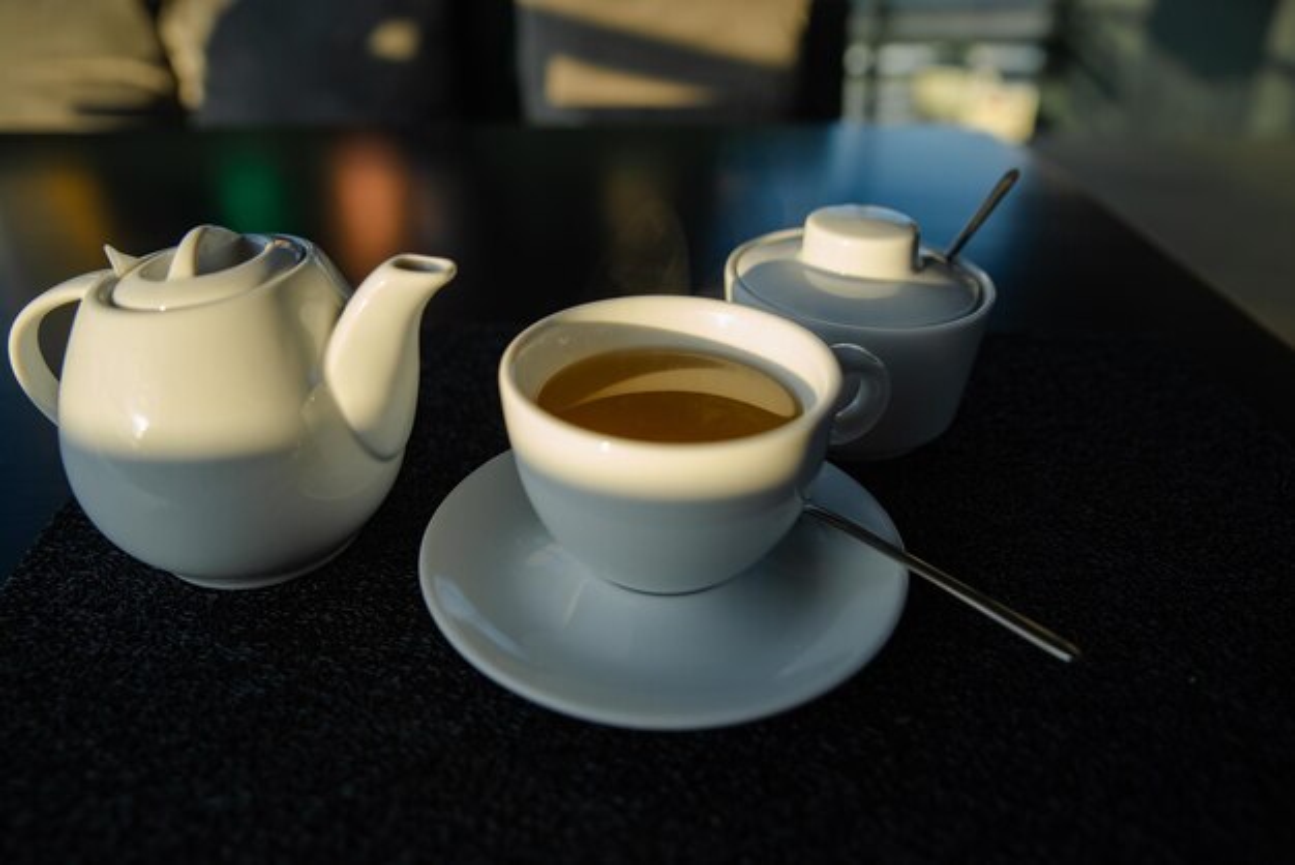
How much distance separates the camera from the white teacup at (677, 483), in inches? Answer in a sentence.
In this image, the depth of the white teacup at (677, 483) is roughly 14.1 in.
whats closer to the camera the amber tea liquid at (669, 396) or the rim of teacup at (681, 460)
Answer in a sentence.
In this photo, of the amber tea liquid at (669, 396) and the rim of teacup at (681, 460), the one closer to the camera is the rim of teacup.
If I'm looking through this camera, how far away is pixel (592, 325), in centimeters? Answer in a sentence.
Measured from the camera, pixel (592, 325) is 43.6 cm away.
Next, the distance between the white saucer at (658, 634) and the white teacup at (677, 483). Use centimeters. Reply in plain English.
Straight-line distance, the white saucer at (658, 634) to the white teacup at (677, 483): 5.8 cm.
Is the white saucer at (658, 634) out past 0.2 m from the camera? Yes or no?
yes
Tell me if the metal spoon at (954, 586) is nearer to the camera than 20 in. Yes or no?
yes
